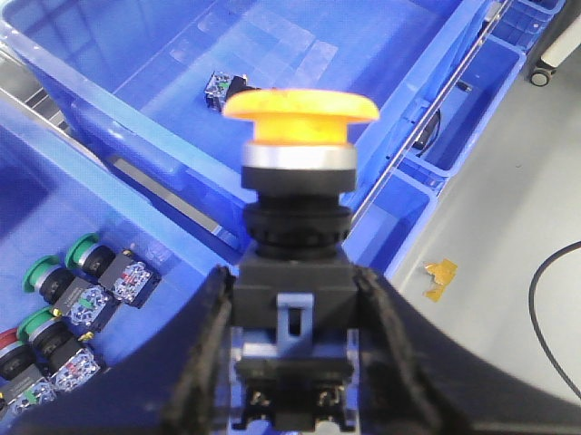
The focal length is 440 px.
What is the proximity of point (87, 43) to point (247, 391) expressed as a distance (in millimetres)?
438

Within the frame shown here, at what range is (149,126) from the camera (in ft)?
1.026

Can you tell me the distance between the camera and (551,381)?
1.085 meters

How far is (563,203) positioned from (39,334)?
53.48 inches

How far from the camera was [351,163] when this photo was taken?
0.109 meters

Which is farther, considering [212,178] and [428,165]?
[428,165]

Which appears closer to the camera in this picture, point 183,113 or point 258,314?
point 258,314

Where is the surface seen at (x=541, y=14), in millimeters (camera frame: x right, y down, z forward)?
(579, -424, 1037)

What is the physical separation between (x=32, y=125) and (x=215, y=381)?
28.8cm

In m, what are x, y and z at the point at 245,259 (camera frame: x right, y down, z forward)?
(-0.011, 0.016, 0.111)

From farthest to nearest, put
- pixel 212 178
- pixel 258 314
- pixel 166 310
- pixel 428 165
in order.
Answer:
pixel 428 165
pixel 166 310
pixel 212 178
pixel 258 314

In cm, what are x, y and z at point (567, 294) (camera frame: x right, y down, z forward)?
(72.4, 25.6, 117.6)

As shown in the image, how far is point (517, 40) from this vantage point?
3.672 feet

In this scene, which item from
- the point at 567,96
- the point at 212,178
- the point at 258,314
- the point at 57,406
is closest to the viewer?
the point at 57,406

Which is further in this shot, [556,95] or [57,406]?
[556,95]

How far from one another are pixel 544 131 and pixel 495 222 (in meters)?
0.376

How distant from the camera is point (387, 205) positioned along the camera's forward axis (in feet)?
3.423

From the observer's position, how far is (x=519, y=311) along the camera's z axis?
1165mm

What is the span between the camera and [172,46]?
1.805 ft

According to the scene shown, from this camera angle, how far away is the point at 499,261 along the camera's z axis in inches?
48.38

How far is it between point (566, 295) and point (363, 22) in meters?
0.989

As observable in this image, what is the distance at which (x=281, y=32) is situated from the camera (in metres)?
0.571

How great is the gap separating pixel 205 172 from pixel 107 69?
0.269 meters
